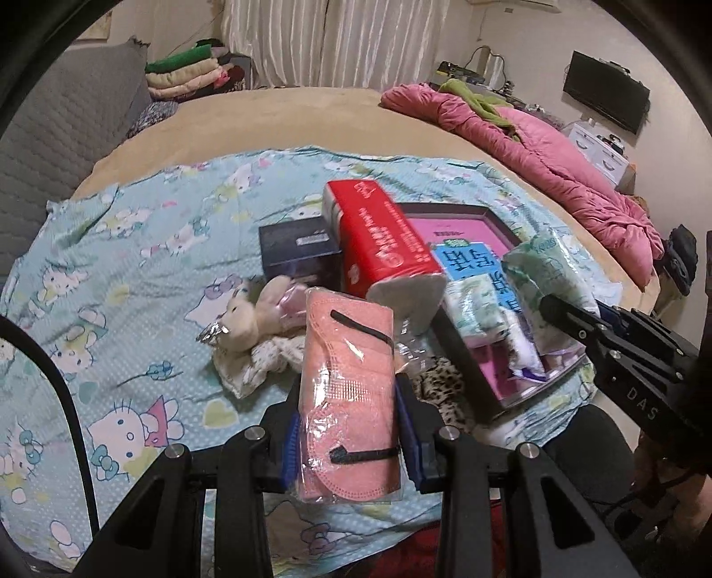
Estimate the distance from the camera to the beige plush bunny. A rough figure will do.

0.20 m

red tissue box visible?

yep

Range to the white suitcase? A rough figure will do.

The camera can't see the white suitcase from here.

